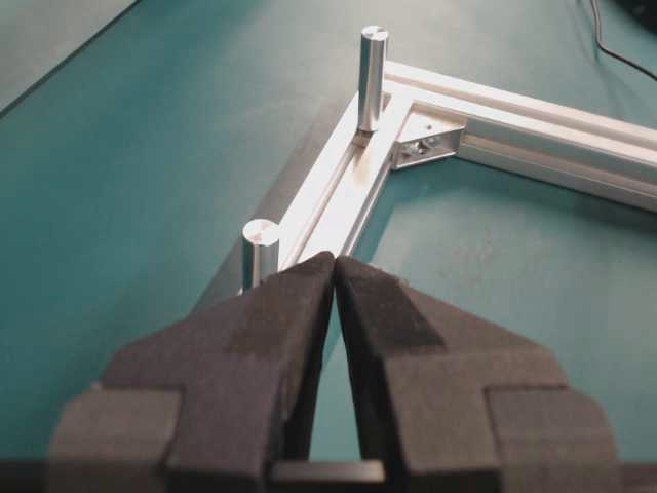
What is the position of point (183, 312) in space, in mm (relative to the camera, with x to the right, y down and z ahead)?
(-59, 31, 288)

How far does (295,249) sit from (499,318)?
0.098 meters

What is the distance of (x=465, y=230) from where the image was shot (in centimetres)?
33.3

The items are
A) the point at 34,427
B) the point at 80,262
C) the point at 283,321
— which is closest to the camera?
the point at 283,321

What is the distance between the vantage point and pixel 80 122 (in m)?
0.376

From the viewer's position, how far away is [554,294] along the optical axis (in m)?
0.307

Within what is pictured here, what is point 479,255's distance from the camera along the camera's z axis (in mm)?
322

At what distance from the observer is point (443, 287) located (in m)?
0.307

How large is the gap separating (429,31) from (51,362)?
0.344 meters

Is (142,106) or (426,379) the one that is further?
(142,106)

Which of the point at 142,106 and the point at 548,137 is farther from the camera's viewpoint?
the point at 142,106

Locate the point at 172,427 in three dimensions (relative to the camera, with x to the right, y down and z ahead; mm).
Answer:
(-15, 20, 70)

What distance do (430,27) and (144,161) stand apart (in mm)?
241

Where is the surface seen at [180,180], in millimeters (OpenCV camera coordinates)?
(-73, -33, 346)

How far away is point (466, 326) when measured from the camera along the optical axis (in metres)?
0.092

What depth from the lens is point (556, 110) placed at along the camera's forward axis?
0.372 meters

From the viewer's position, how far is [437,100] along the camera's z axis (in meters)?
0.374

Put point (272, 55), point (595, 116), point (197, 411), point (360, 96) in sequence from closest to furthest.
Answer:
1. point (197, 411)
2. point (360, 96)
3. point (595, 116)
4. point (272, 55)

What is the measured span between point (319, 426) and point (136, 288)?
106mm

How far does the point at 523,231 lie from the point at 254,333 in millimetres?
270

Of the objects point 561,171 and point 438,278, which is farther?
point 561,171

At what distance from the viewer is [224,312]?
0.100 m

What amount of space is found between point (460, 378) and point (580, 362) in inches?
9.07
